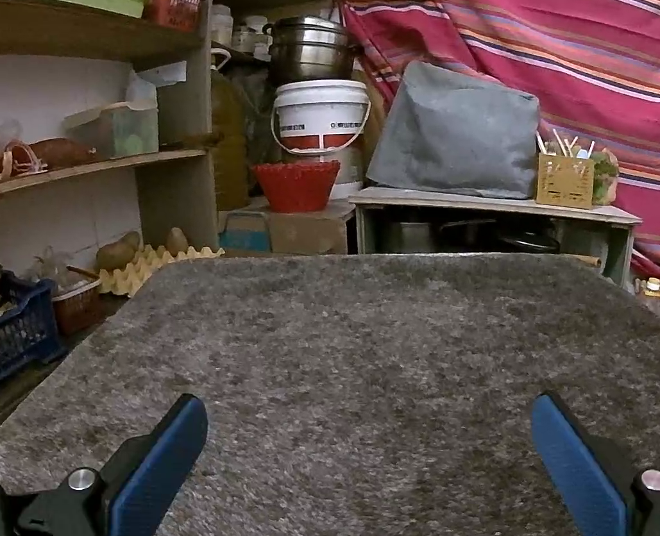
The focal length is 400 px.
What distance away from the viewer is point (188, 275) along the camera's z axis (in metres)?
0.604

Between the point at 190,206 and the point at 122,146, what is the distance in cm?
28.3

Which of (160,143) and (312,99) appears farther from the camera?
(312,99)

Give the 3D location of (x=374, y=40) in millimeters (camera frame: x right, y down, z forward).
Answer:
(143, -817, 1248)

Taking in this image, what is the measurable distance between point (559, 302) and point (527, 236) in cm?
58.0

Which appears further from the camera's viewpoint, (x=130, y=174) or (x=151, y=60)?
(x=130, y=174)

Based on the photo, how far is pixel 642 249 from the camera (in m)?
1.137

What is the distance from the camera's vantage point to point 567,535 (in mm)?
151

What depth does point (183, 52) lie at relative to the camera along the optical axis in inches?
34.32

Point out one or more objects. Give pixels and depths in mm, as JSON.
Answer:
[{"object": "white bucket", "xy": [322, 119], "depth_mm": 1131}, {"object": "grey shaggy mat", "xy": [386, 392], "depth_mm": 314}]

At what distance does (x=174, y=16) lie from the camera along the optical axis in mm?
729

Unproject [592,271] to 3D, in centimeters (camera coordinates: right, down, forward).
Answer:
(42.2, 0.1, 54.1)

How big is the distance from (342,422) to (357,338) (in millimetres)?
134

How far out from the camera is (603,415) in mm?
240

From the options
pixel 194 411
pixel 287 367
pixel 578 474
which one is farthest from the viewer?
pixel 287 367

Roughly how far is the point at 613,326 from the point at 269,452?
393mm

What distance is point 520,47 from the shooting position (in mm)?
1065

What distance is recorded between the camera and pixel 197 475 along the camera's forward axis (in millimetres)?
229
